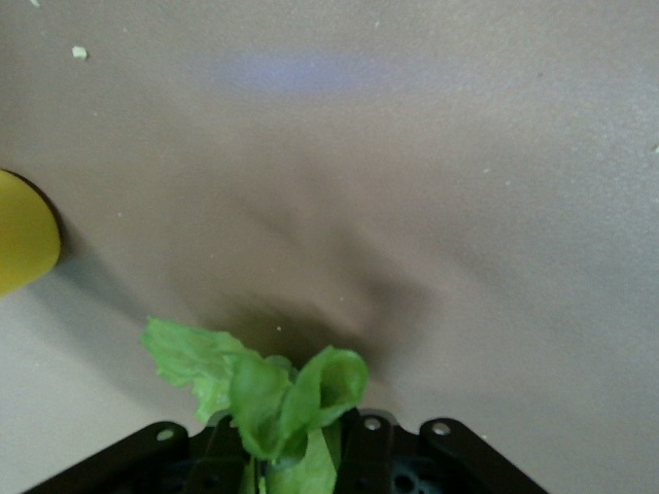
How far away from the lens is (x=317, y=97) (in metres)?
0.114

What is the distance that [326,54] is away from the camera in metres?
0.109

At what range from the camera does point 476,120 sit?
4.24 inches

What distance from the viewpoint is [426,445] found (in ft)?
0.342

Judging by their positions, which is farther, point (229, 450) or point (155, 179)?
point (155, 179)

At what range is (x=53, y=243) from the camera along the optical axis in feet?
0.503

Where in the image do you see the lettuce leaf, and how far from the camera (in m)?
(283, 396), 0.106 m

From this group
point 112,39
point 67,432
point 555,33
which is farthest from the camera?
point 67,432

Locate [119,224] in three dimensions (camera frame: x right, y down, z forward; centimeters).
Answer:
(-8.0, -0.9, 14.9)

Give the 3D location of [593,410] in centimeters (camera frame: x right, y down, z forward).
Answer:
(9.1, 5.6, 13.7)

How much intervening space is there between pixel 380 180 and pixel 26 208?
0.127 m

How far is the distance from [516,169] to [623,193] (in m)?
0.029

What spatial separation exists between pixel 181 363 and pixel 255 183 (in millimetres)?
66

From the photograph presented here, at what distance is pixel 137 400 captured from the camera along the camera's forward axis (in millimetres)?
191

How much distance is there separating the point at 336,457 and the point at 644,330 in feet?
0.334

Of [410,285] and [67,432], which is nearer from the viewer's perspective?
[410,285]

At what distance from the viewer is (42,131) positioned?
0.139 meters

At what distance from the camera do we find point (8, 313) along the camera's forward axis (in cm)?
18.5
